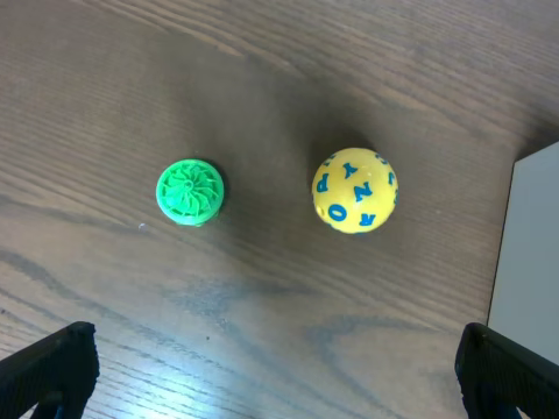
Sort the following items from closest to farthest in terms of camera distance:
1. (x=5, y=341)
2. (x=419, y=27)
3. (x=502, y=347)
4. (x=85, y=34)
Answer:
(x=502, y=347) < (x=5, y=341) < (x=85, y=34) < (x=419, y=27)

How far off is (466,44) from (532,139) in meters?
0.112

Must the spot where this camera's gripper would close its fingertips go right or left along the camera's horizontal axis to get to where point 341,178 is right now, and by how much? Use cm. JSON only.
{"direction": "right", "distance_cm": 4.7}

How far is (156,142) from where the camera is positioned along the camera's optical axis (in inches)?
12.67

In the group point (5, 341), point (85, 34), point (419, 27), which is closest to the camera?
point (5, 341)

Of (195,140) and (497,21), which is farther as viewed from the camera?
(497,21)

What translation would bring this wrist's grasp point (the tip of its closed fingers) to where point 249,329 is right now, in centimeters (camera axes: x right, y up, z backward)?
(-2.1, -6.1, -20.2)

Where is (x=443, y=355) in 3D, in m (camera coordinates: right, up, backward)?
(0.133, -0.119, -0.309)

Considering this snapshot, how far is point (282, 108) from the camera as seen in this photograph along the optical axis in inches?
13.42

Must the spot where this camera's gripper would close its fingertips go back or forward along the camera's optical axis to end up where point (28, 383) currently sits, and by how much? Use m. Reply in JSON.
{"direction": "back", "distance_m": 0.025}

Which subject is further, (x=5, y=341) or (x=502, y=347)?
(x=5, y=341)

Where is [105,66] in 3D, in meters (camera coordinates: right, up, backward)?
(-0.155, 0.127, -0.332)

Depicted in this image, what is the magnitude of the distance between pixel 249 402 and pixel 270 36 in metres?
0.318

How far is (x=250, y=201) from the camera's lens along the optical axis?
31.9 cm

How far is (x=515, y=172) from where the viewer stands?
0.343 m

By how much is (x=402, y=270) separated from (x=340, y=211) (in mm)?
92

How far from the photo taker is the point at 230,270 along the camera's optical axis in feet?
1.003

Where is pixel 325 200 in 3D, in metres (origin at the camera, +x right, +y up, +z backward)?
(0.033, 0.006, -0.276)

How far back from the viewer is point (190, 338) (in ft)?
0.957

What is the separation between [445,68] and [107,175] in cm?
32.8

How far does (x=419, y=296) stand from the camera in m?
0.317

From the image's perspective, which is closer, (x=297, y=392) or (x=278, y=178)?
(x=297, y=392)

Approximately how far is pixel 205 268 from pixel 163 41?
211 millimetres

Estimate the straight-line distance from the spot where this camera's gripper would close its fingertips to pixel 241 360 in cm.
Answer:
21.6

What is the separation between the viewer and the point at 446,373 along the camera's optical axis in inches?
12.06

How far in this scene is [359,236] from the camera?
0.323m

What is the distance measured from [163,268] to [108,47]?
8.14 inches
